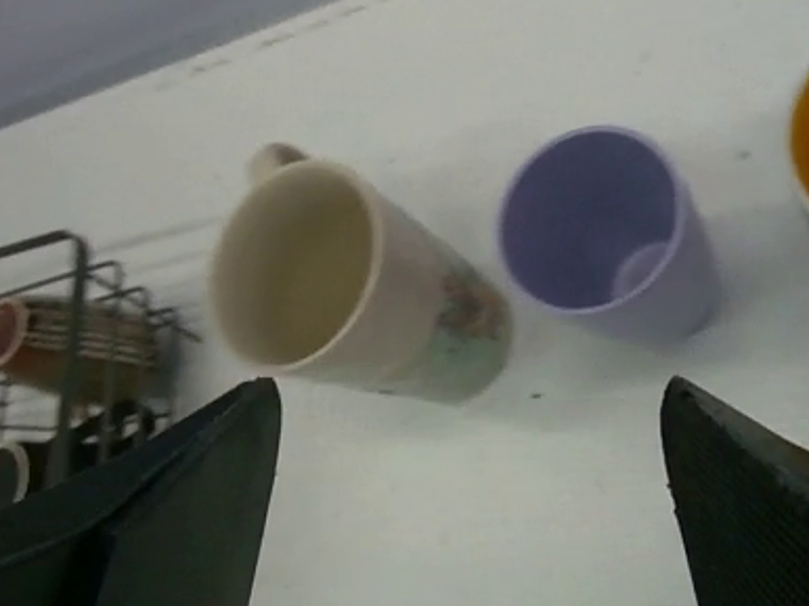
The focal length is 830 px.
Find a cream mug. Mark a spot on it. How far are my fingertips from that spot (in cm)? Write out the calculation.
Where the fingertips would meet: pixel (465, 376), depth ≈ 14.9 cm
Cream mug: pixel (334, 290), depth ≈ 41.1 cm
Ahead = object depth - fingertip depth = 41.1 - 14.9 = 26.2 cm
Right of the fingertips ≈ -6.8 cm
Down from the fingertips ≈ -1.1 cm
Distance = √(ahead² + right² + down²) = √(26.2² + (-6.8)² + (-1.1)²) = 27.1 cm
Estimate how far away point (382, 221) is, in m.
0.322
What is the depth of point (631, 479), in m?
0.380
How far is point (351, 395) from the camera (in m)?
0.470
